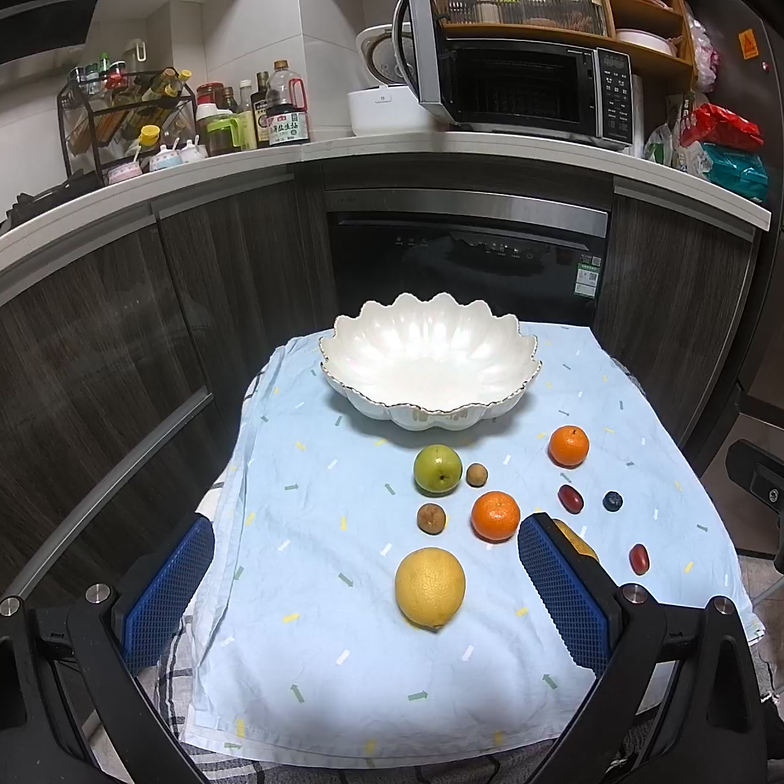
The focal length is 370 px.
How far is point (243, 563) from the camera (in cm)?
30.8
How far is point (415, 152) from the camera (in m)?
0.56
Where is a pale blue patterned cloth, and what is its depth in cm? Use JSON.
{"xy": [311, 665], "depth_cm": 23.5}
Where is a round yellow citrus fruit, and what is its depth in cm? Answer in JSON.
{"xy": [429, 584], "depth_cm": 23.9}
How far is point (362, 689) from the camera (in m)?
0.22
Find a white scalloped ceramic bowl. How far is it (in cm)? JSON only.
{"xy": [438, 363], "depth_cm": 53.0}
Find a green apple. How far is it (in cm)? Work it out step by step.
Location: (438, 469)
Edges: (438, 444), (438, 494)
Apparent size = 494 - 444 = 50 px
Physical size ~ 4.8 cm
Distance from the camera = focal length * physical size / apparent size = 370 * 4.8 / 50 = 35.5 cm
